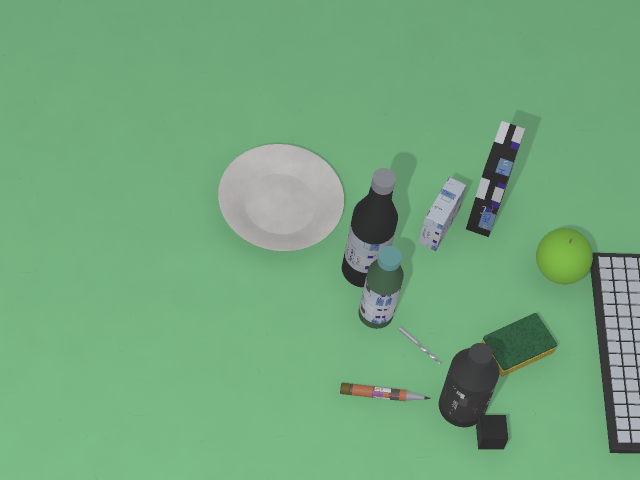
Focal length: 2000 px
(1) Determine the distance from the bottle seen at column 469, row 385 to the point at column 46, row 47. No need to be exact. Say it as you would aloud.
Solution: three feet
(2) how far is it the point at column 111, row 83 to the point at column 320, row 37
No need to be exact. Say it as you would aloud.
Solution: one foot
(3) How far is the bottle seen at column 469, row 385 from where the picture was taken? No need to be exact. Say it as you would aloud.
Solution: eight feet
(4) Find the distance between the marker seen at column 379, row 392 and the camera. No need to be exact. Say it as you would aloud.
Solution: nine feet
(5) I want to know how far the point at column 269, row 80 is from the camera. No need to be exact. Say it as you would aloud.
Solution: ten feet
